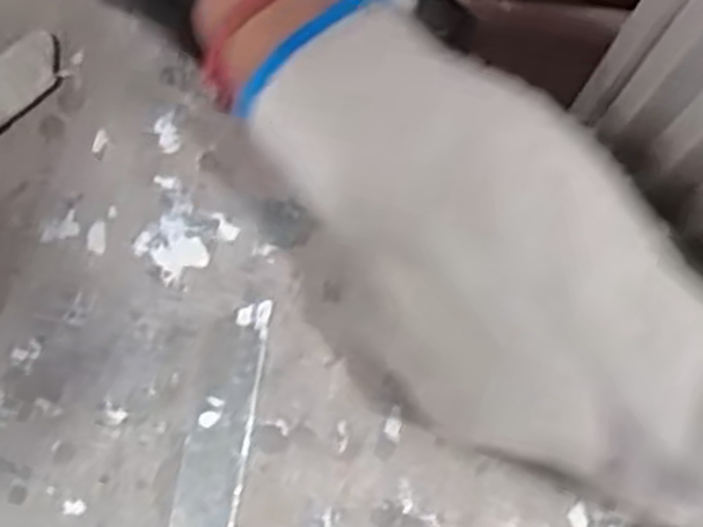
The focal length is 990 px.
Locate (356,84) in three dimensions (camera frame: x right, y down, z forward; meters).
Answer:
(0.001, -0.039, 0.212)

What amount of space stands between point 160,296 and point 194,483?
5.5 cm

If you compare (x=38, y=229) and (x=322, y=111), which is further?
(x=38, y=229)

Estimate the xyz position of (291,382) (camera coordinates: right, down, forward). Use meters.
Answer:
(-0.018, 0.034, 0.291)

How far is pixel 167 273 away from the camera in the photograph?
0.977 feet

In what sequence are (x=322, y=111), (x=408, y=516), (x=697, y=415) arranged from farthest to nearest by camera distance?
1. (x=408, y=516)
2. (x=322, y=111)
3. (x=697, y=415)

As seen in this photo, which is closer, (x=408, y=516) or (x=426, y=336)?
(x=426, y=336)

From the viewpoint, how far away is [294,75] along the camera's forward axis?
214 millimetres

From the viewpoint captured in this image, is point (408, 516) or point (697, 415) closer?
point (697, 415)

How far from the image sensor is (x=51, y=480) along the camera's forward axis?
281mm

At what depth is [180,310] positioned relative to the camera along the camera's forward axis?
294 millimetres

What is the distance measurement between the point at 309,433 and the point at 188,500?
0.04 m

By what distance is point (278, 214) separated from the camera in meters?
0.30

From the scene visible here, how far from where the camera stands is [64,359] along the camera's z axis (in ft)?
0.95

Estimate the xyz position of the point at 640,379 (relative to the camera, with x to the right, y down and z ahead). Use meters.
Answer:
(0.056, 0.022, 0.197)

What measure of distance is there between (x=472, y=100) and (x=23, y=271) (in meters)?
0.16

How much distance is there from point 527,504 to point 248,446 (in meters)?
0.08

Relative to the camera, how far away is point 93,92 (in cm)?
31.2

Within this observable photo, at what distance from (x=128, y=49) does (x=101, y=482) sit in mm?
136

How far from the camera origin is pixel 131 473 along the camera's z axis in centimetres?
28.2

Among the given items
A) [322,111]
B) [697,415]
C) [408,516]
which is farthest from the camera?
[408,516]

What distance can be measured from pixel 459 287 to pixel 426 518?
10.6cm

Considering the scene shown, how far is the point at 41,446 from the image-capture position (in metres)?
0.28
